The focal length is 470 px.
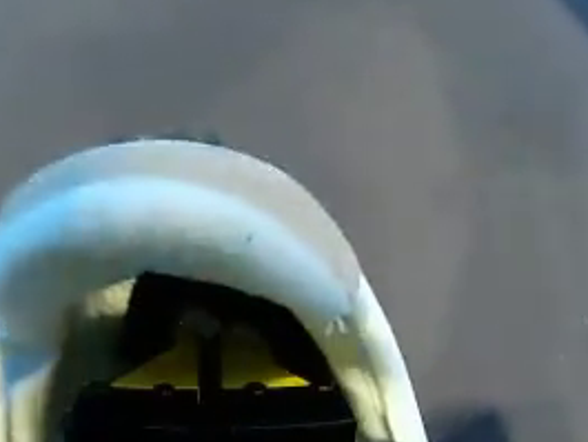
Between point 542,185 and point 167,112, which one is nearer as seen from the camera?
point 167,112

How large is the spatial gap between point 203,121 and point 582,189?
0.608ft

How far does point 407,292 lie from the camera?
177 mm

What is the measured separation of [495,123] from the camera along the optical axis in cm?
20.1

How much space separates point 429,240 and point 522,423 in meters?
0.09

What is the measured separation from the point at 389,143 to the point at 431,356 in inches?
3.42

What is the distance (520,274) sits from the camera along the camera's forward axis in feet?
0.61

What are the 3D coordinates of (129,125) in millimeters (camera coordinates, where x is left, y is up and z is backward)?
(63, 36, -170)

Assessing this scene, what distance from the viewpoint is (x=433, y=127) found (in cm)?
19.4

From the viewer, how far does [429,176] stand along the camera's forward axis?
189mm

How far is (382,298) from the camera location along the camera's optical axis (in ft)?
0.57

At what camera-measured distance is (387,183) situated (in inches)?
7.27

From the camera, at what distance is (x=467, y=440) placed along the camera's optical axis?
0.17 meters

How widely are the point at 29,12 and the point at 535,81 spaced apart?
25.1 centimetres

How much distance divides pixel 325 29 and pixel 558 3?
16.2 centimetres

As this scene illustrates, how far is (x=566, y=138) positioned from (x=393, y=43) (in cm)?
10.3

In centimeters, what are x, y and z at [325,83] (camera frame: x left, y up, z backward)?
(-1.4, 5.7, -19.0)

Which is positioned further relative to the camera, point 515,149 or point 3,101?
point 515,149

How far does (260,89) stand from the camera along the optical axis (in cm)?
18.4

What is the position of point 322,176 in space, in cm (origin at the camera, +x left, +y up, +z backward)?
(-1.1, 1.7, -18.0)

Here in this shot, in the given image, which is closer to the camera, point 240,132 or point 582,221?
point 240,132
